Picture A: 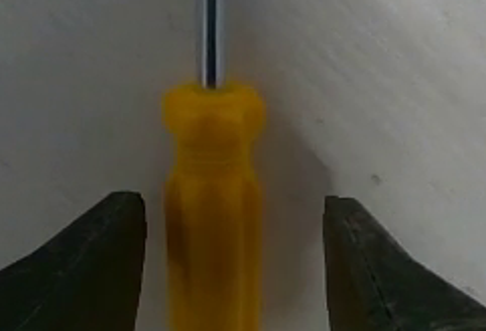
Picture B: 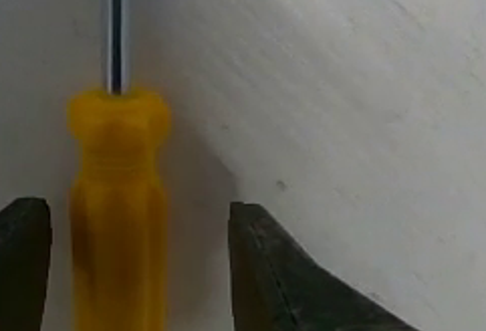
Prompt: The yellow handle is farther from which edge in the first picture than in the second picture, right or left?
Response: left

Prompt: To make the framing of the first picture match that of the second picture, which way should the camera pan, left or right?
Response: right

